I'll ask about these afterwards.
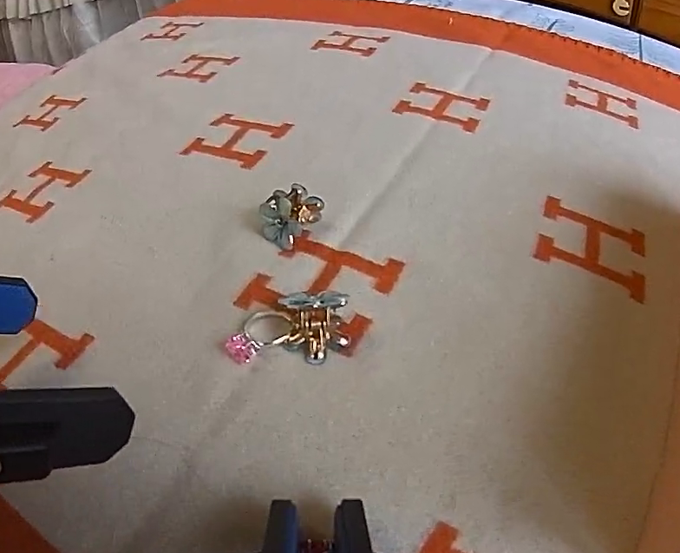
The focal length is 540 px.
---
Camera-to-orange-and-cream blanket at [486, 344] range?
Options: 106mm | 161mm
161mm
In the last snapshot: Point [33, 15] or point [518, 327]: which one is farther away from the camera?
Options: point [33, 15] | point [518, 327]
point [33, 15]
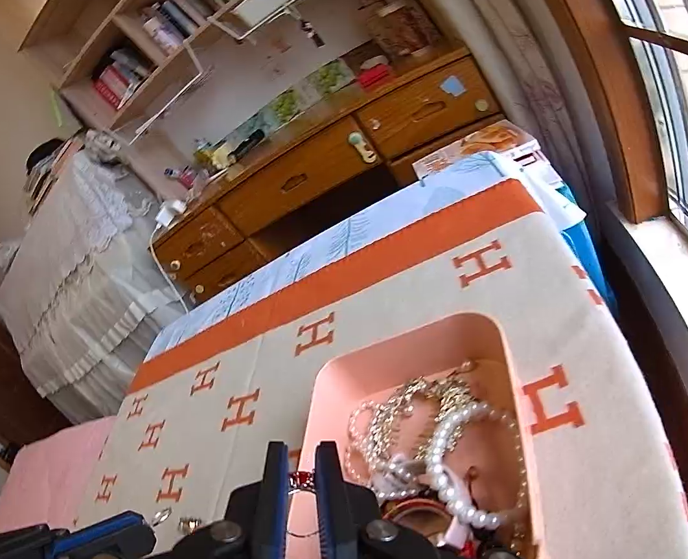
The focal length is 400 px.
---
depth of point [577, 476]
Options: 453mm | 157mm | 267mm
157mm
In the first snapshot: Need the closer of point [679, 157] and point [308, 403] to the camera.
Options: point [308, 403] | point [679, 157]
point [308, 403]
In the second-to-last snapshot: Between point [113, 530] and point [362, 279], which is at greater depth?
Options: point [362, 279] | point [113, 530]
point [362, 279]
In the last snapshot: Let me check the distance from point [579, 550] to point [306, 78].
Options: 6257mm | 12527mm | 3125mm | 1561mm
1561mm
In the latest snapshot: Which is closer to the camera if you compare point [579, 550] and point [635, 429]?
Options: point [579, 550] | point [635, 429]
point [579, 550]
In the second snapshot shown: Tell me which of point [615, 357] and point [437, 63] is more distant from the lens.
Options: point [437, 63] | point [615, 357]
point [437, 63]
